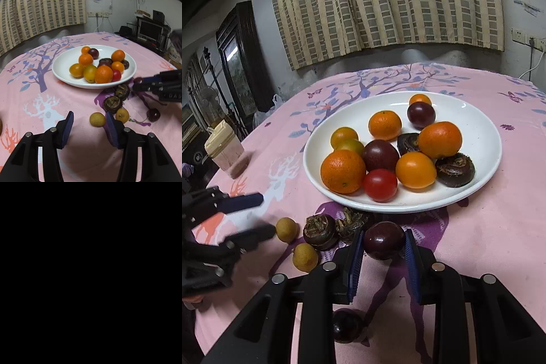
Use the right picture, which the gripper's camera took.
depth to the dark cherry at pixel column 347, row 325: 3.6in
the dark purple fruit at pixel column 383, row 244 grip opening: 1.1in
